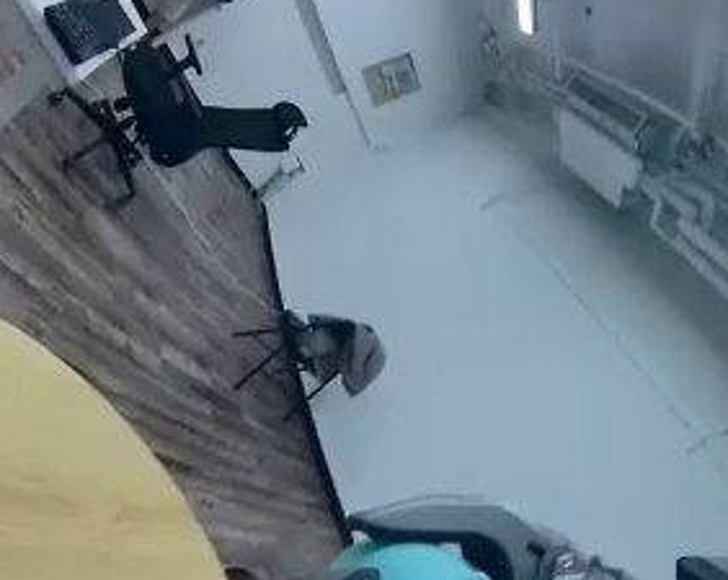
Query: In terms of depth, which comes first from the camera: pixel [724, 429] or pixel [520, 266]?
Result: pixel [724, 429]
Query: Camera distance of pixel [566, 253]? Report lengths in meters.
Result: 2.89
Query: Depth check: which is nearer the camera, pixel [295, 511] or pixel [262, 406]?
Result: pixel [295, 511]
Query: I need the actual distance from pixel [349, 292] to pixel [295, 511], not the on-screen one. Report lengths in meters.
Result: 1.85
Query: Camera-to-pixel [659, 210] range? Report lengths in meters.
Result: 2.17
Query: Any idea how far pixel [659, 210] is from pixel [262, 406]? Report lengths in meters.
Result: 3.13
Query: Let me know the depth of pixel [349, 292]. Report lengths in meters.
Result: 3.55
